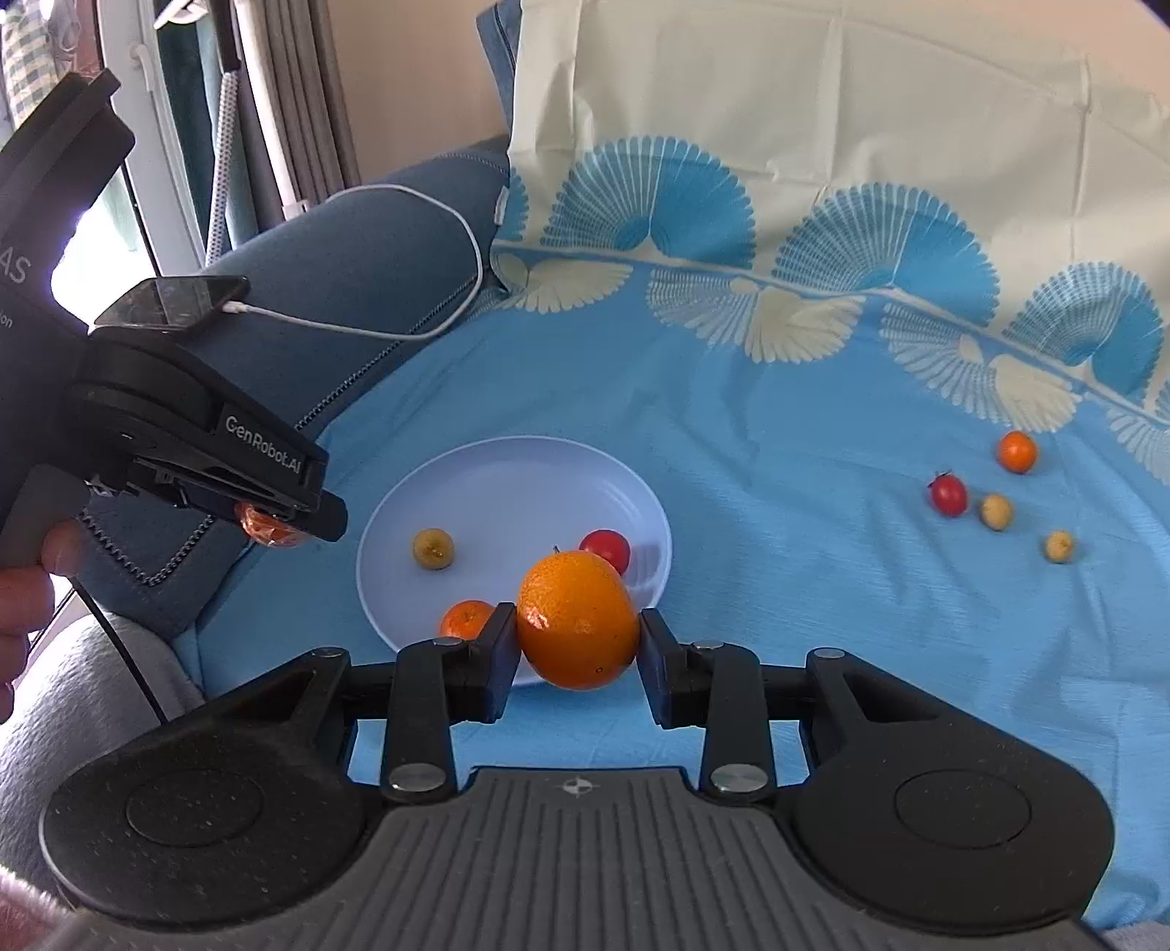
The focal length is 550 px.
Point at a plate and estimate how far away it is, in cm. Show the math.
Location: (513, 500)
Edges: (356, 559), (661, 507)
Size in pixels = sqrt((661 - 356)^2 + (559 - 507)^2) = 309 px
Real size: about 19.9 cm
Distance = focal length * real size / size in pixels = 550 * 19.9 / 309 = 35.4 cm
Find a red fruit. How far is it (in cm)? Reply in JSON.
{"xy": [948, 493], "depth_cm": 34.8}
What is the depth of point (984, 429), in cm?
41.6
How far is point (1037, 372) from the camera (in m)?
0.45
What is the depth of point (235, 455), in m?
0.12
